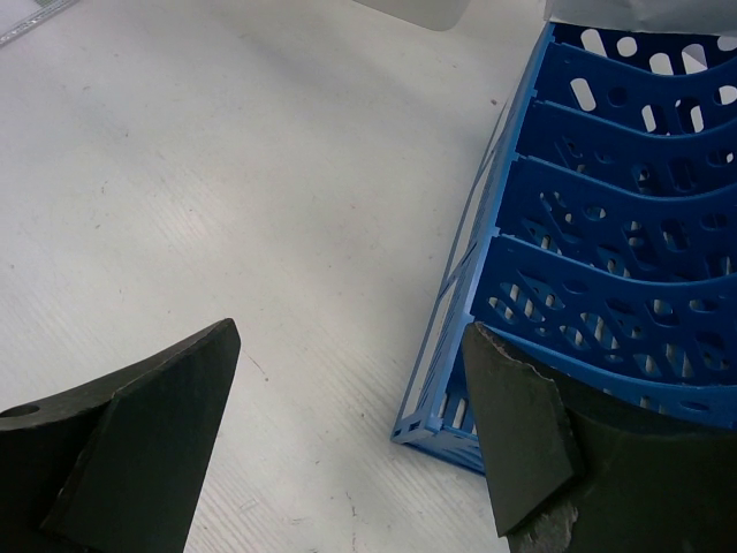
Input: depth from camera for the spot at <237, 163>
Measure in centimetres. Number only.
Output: 38
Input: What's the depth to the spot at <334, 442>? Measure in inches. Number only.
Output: 12
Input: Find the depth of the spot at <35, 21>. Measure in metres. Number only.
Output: 0.42
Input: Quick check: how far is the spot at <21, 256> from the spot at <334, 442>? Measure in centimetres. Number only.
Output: 27
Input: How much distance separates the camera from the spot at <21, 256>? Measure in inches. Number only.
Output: 13
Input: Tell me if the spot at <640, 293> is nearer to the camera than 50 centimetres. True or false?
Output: true
